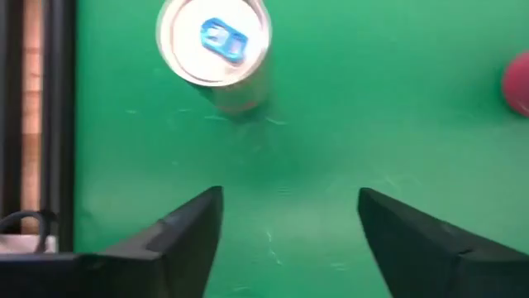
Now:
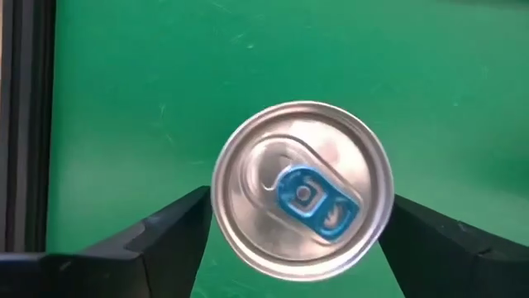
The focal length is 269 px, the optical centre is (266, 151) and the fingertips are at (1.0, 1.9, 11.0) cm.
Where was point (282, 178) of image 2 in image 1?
[202, 26]
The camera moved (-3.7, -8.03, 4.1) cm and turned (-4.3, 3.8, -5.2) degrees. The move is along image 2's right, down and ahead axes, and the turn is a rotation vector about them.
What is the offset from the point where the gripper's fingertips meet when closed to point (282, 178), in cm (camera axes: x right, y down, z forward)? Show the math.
In image 1: (202, 26)
Lens distortion: small
Corrected for the turn = (202, 26) rotated by (4.3, -3.8, 5.2) degrees = (193, -8)
Shift in y = -8 − 178 = -186 px
Pixels from centre = -8 − 151 = -159 px
Depth = (focal length × move down − pixels from centre × move ahead) / shift = (269 × (-8.03) − (-159) × 4.1) / (-186) = (-2160.07 − (-651.9)) / (-186) = -1508.17 / (-186) = 8.1 cm
Right of the camera = (x − centre x) × depth / focal length = (282 − 266) × 8.1 / 269 = 0.5 cm
Down from the camera = (y − centre y) × depth / focal length = (178 − 151) × 8.1 / 269 = 0.8 cm
From the fingertips = (right, down, depth) − fingertips = (0.5, 0.8, 8.1) − (1.0, 1.9, 11.0) = (-0.5, -1.1, -2.9) cm
If I closed now, would that point be between the fingertips? no
